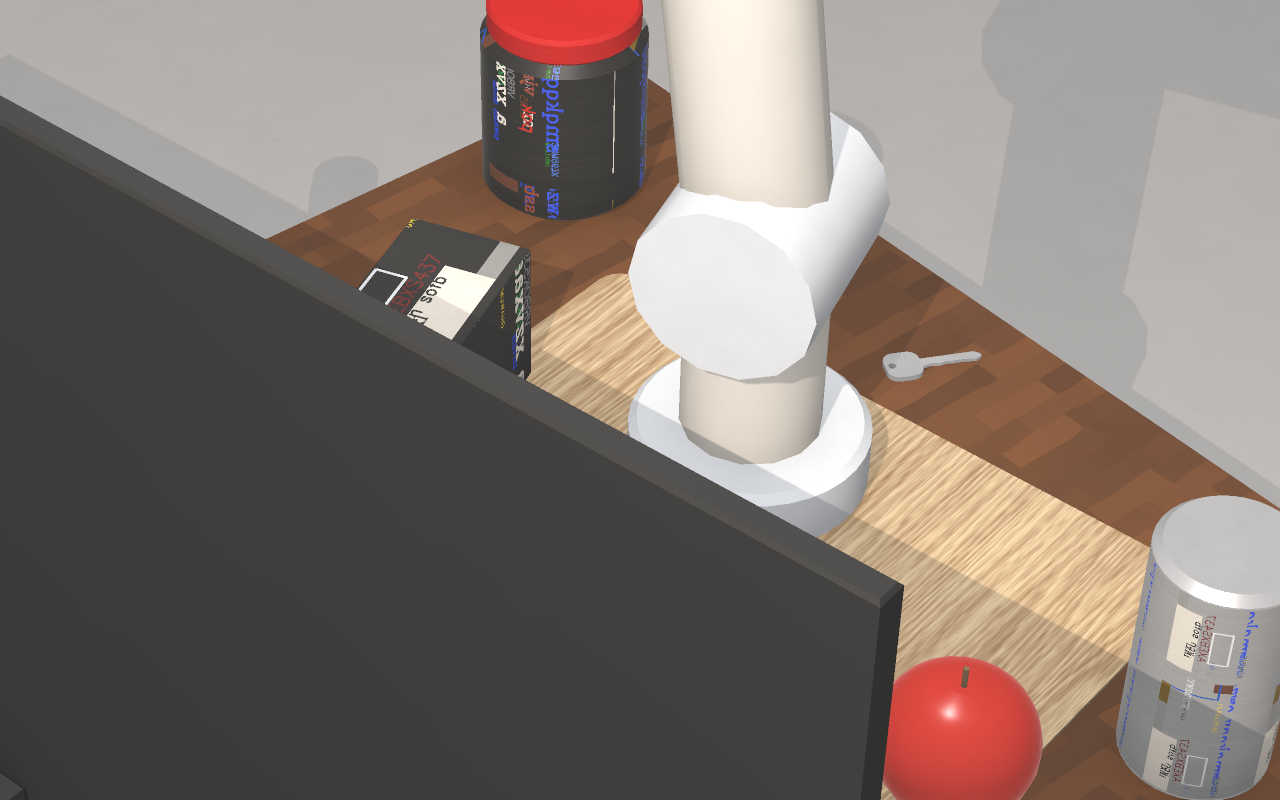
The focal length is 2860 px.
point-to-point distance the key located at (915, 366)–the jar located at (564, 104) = 0.22 meters
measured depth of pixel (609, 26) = 1.45 meters
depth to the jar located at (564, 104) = 1.45 meters
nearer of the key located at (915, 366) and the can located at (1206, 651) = the can
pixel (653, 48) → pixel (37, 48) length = 0.62 meters
